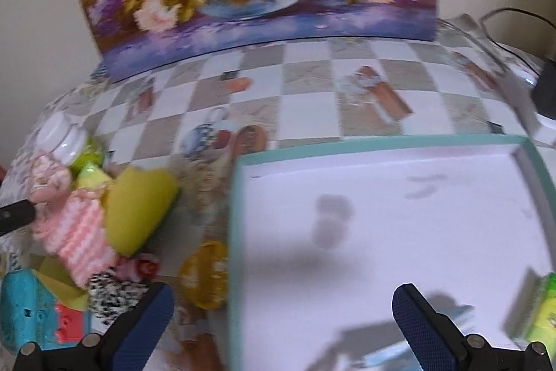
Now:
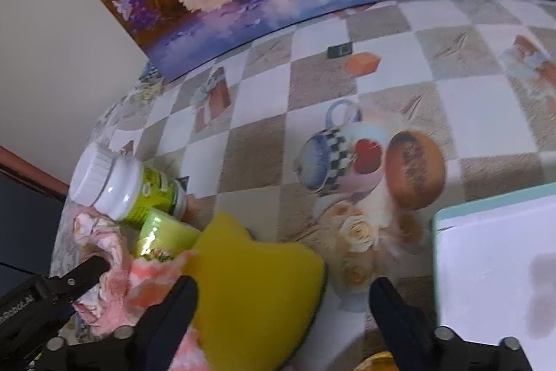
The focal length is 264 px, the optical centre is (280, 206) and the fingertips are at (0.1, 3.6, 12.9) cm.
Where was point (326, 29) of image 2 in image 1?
[229, 59]
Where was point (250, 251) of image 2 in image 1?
[135, 176]
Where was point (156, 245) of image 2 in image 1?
[88, 184]
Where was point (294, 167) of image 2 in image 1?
[180, 145]
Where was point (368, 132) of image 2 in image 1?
[228, 125]
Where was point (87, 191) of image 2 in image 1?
[51, 141]
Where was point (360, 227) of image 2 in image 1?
[208, 177]
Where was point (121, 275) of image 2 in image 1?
[63, 198]
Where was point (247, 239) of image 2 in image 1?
[136, 171]
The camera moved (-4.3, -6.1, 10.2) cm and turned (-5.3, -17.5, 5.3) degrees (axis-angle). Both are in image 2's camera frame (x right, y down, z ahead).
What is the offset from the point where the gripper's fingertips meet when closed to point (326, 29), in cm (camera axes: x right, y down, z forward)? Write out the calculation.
Match in image 1: (229, 59)
Lens distortion: too large to triangulate
Estimated depth: about 22.8 cm
Right of the camera: about 4.8 cm
Down from the camera: about -18.6 cm
From the fingertips = (right, down, depth) - fingertips = (4.8, -18.6, 22.8) - (0.1, 3.6, 12.9) = (4.7, -22.2, 9.9) cm
Between the fingers? no
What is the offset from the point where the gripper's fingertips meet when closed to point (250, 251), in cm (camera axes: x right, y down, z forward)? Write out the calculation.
Match in image 1: (135, 176)
Lens distortion: significant, but it mostly cancels in the depth
With the camera's turn undone = (135, 176) rotated by (5.3, 17.5, -5.3) degrees = (223, 164)
Shift in y = 164 - 251 = -87 px
Pixels from centre = 164 - 206 = -42 px
Depth = (focal length * move down - pixels from centre * move ahead) / shift = (264 * (-6.1) - (-42) * 10.2) / (-87) = (-1610.4 - (-428.4)) / (-87) = -1182 / (-87) = 13.6 cm
Right of the camera = (x - centre x) * depth / focal length = (250 - 280) * 13.6 / 264 = -1.5 cm
Down from the camera = (y - centre y) * depth / focal length = (251 - 206) * 13.6 / 264 = 2.3 cm
From the fingertips = (right, down, depth) - fingertips = (-1.5, 2.3, 13.6) - (0.1, 3.6, 12.9) = (-1.6, -1.3, 0.7) cm
Between the fingers? maybe
